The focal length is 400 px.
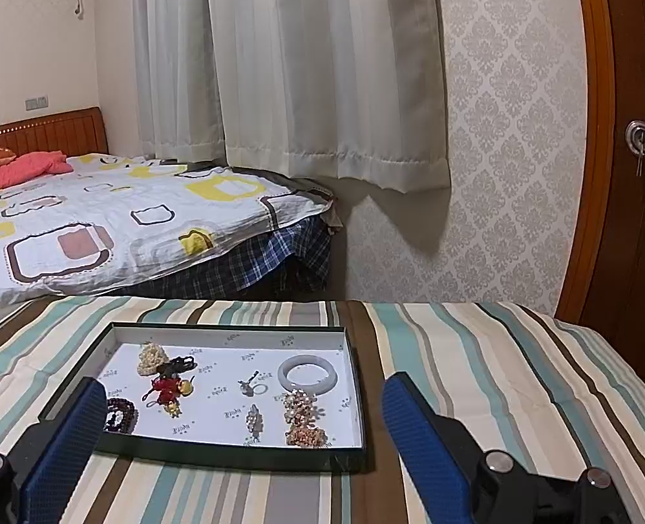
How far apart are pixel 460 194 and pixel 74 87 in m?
2.699

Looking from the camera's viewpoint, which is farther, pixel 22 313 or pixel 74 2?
pixel 74 2

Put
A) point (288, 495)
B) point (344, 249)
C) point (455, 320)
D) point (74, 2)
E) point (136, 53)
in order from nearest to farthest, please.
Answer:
1. point (288, 495)
2. point (455, 320)
3. point (344, 249)
4. point (136, 53)
5. point (74, 2)

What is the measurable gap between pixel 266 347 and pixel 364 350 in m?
0.130

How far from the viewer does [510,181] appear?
32.85 inches

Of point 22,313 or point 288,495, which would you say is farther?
point 22,313

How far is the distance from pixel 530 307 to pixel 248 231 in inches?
29.54

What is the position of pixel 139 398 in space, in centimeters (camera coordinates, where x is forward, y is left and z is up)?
(40.2, 20.6, -16.0)

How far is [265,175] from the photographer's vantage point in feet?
4.401

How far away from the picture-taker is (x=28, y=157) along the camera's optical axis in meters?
1.802

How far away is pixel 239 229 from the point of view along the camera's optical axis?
39.53 inches

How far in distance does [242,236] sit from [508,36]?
83.5cm

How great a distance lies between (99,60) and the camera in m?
2.271

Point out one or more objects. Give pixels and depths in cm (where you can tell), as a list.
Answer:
- shallow dark green tray (222, 457): 31.7 cm
- dark bead bracelet (121, 413)
- pale jade bangle (309, 373)
- small silver ring (251, 384)
- bed (46, 235): 80.8 cm

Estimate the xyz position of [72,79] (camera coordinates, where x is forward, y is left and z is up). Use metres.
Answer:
(2.216, 1.719, 1.368)

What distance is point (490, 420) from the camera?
393 millimetres

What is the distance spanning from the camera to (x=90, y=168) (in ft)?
6.121

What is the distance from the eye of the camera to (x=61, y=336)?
1.633 ft
